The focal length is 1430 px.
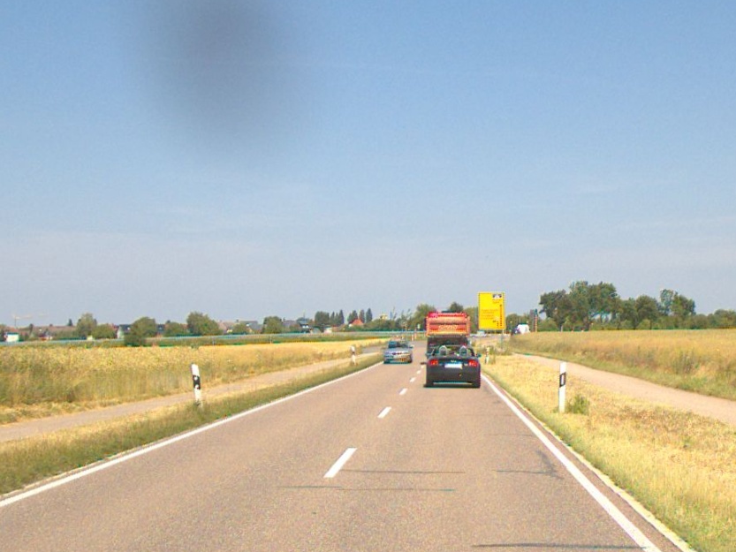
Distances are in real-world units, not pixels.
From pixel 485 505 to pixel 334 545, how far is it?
2866 mm

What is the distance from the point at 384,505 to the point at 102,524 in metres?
2.59

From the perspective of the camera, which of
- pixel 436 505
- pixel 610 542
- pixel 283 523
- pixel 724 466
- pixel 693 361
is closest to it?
pixel 610 542

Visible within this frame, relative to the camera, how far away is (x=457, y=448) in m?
19.9

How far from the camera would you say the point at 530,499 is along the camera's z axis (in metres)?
13.7

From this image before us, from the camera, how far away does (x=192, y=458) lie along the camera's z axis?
18311 millimetres

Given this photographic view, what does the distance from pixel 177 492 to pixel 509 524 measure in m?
3.99

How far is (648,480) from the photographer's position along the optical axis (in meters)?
14.6

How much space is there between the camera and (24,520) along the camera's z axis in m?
12.1

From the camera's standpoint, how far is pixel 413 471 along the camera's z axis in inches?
653

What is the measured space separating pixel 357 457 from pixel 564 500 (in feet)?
17.2

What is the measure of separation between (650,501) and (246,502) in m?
3.79

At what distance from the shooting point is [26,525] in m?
11.8

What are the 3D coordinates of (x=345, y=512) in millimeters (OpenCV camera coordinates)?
(-192, 1992, 12595)

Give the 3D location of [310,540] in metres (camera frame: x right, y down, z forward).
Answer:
(-0.44, 1.92, 10.87)

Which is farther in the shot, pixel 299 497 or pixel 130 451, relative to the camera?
pixel 130 451

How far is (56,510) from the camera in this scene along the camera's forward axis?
1295 cm

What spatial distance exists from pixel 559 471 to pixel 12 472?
6.21 meters

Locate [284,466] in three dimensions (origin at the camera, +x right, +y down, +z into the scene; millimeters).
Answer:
(-999, 2169, 17036)

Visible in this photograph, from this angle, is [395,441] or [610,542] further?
[395,441]

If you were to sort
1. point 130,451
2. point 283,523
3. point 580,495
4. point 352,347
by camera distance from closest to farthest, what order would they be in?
point 283,523, point 580,495, point 130,451, point 352,347

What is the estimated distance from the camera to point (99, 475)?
16164 millimetres

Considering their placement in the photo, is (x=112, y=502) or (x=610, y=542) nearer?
(x=610, y=542)
